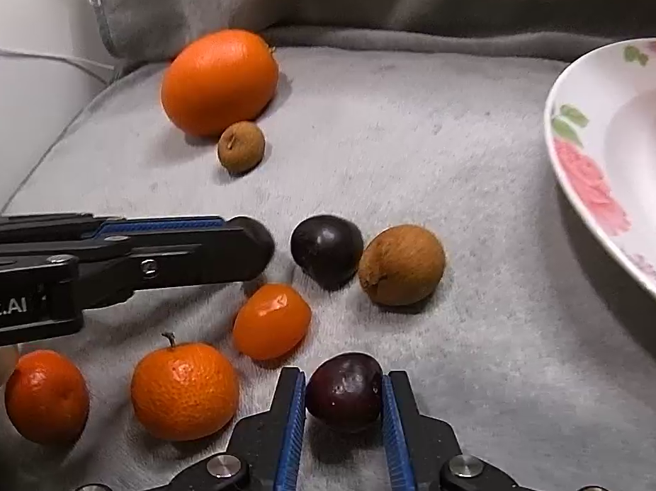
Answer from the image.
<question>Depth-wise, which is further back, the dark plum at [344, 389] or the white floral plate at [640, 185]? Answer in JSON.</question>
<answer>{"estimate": "white floral plate"}</answer>
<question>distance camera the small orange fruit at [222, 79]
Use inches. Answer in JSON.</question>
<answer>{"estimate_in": 8.8}</answer>
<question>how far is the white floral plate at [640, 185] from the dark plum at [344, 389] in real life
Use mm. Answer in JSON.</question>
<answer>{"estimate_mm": 135}</answer>
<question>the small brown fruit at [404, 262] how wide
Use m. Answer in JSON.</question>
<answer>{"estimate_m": 0.029}</answer>
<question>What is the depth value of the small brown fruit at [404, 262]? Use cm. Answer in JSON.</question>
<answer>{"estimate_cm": 13.5}</answer>
